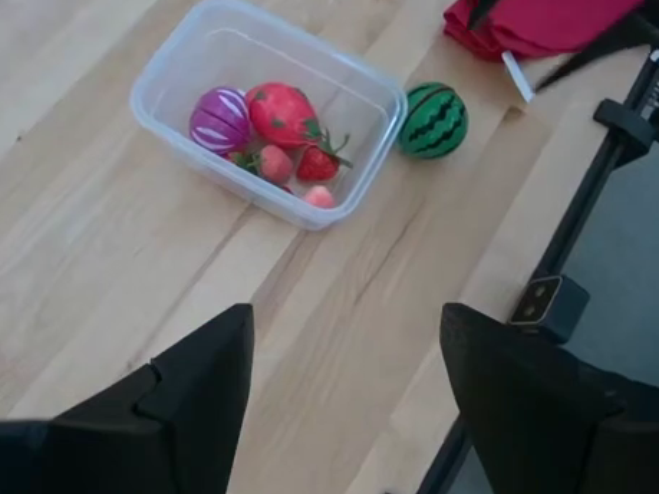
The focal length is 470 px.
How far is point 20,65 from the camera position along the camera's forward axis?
1.271ft

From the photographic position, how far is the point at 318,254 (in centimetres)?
38.2

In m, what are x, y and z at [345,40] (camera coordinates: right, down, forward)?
(0.015, -0.195, 0.439)

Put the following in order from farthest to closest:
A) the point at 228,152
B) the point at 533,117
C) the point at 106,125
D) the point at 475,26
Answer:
the point at 533,117 → the point at 106,125 → the point at 228,152 → the point at 475,26

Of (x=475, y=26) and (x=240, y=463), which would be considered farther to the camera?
(x=240, y=463)

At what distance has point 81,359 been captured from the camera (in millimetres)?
336

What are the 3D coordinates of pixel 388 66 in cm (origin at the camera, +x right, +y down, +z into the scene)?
(5.5, -16.9, 43.8)

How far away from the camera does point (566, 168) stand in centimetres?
43.6

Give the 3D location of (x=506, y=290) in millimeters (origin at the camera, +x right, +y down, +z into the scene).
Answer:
(148, 37, 397)

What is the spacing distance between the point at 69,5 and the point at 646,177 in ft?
4.759

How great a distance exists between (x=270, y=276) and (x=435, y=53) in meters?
0.268

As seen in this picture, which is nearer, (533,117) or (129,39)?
(129,39)

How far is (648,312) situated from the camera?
1.224 m

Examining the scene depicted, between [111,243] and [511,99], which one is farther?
[511,99]

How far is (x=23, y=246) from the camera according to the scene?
1.148 ft

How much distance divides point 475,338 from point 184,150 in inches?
10.29

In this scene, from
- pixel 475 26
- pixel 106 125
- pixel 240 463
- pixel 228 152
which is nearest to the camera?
pixel 475 26

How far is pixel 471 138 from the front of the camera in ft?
1.411

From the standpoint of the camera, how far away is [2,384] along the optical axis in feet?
1.062

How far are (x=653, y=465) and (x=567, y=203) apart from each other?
1.385ft

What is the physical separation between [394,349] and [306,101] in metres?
0.208

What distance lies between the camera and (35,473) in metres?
0.034

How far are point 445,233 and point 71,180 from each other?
1.033 ft
